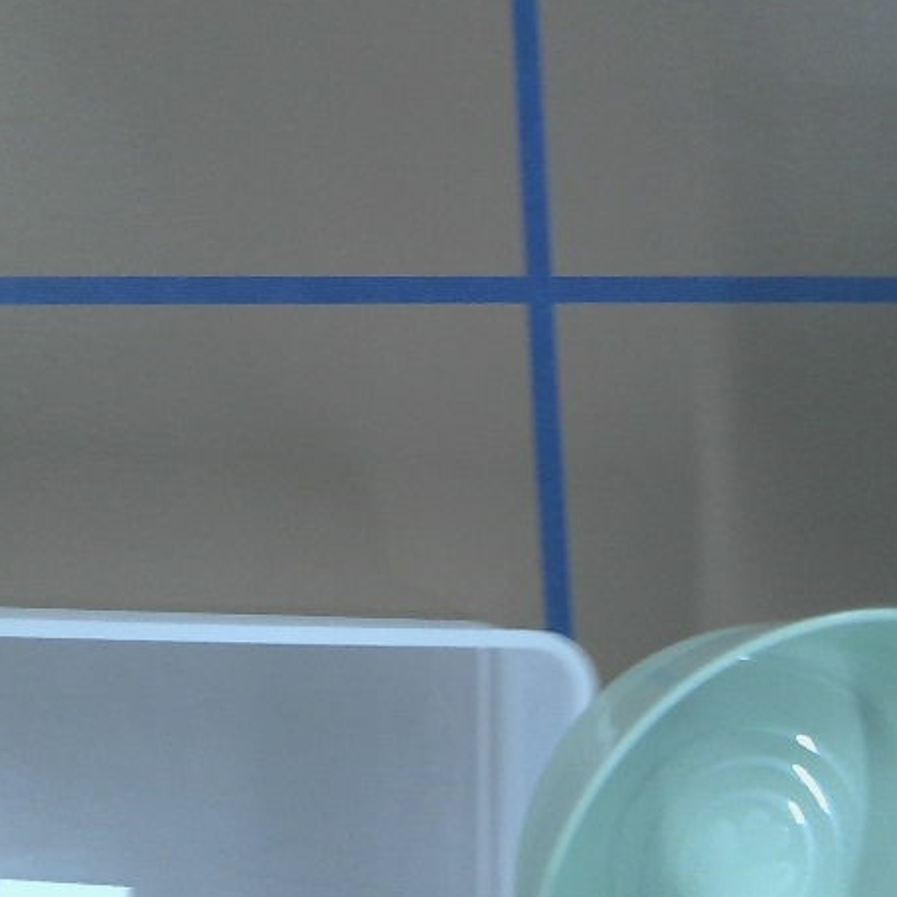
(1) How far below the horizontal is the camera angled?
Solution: 85 degrees
